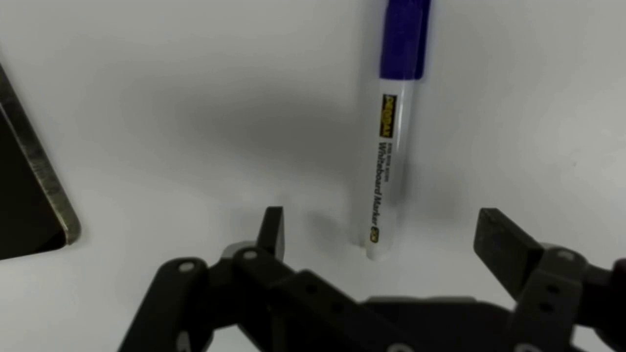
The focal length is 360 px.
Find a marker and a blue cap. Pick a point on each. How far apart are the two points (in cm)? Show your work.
Marker: pixel (392, 105), depth ≈ 15.9 cm
Blue cap: pixel (403, 55), depth ≈ 15.1 cm
Difference across the image ≈ 2.0 cm
Depth difference = 15.9 - 15.1 = 0.8 cm
Total distance = √(difference across the image² + depth difference²) = √(2.0² + 0.8²) = 2.2 cm
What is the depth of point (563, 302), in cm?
8.7
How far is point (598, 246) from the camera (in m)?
0.202
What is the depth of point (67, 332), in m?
0.225
